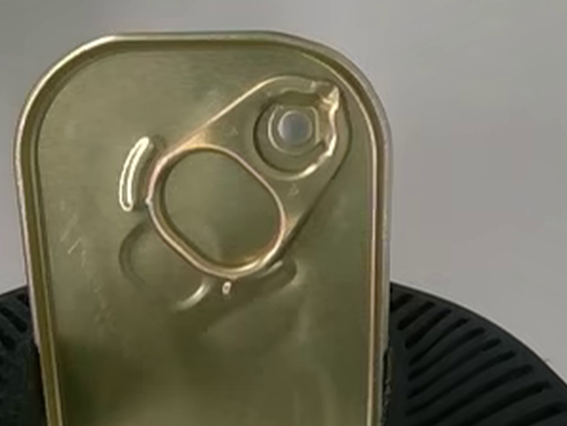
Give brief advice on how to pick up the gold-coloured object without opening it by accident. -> Grip its outer sides, not the ring
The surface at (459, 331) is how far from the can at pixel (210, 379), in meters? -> 0.036
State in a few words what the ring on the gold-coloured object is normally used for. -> Pulling the lid open
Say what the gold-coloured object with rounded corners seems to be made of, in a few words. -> Thin, shiny metal
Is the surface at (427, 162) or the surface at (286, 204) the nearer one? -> surface at (286, 204)
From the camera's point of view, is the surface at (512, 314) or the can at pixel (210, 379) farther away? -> surface at (512, 314)
